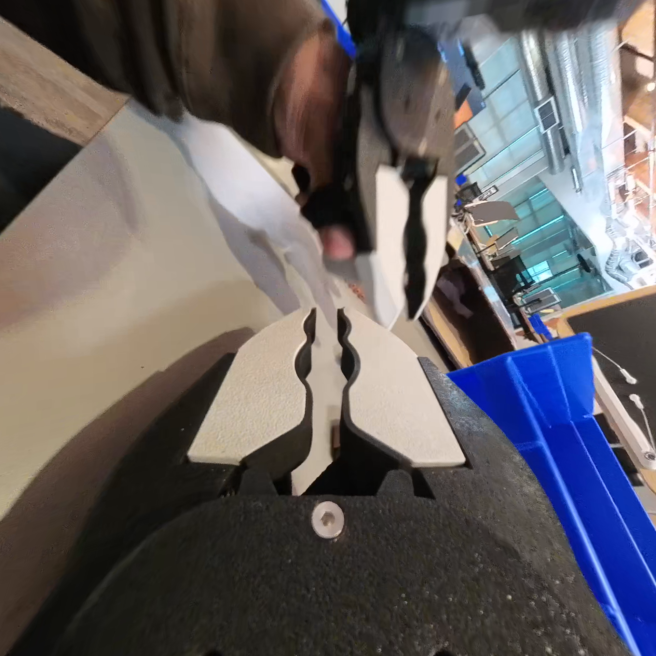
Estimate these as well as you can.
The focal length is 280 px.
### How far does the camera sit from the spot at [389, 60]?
12.6cm

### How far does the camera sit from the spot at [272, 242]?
23.1cm

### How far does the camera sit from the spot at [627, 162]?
470.2cm

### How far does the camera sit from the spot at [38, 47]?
107.7cm

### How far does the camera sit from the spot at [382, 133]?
13.7cm

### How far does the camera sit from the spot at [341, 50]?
15.2cm

